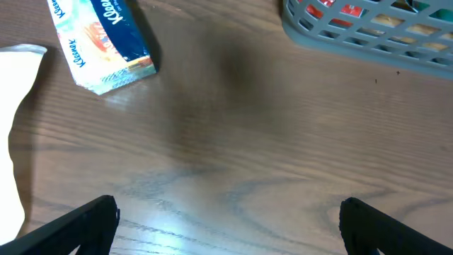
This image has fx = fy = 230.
Q1. By how much should the gripper move forward to bring its tips level with the packet located at (x=107, y=55)?
(1) 34cm
(2) 16cm
(3) 155cm
(4) 72cm
A1. 2

Q2. What's the gripper-frame vertical offset between the gripper's line and the packet located at (x=107, y=55)?
(1) up 4cm
(2) down 4cm
A2. 1

Q3. How far to the side of the end effector does the packet located at (x=107, y=55) lie?
(1) right 12cm
(2) left 12cm
A3. 2

